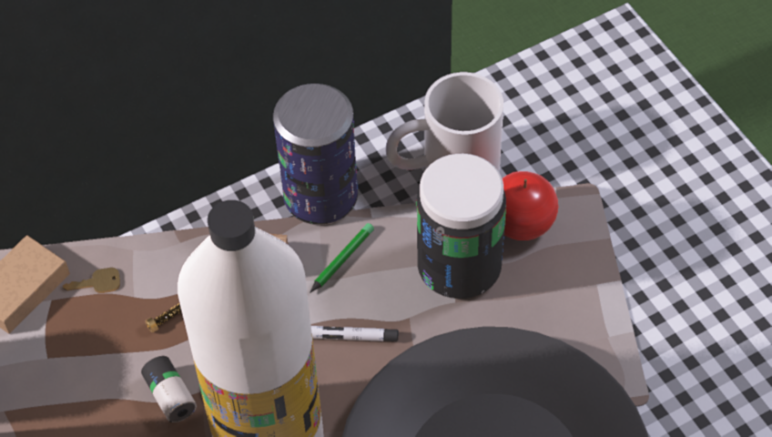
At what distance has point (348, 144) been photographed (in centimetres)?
135.0

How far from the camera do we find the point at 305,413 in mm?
1219

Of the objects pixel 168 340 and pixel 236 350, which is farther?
pixel 168 340

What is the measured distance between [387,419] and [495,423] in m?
0.087

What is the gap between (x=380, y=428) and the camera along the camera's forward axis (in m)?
1.296

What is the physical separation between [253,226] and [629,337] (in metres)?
0.426

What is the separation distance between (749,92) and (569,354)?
4.021 feet

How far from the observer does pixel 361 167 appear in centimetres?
146.2

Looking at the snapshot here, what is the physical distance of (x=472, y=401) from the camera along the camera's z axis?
131.8cm

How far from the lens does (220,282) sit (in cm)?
107.4

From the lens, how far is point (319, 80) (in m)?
1.992

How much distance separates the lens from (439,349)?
1.328m

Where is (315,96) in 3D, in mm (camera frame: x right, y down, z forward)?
(-59, -102, 1351)

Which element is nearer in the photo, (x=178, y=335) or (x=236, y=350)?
(x=236, y=350)

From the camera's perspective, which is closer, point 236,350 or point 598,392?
point 236,350

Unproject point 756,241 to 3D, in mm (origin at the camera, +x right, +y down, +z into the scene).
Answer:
(321, 20, 1407)

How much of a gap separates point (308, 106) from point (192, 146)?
637mm
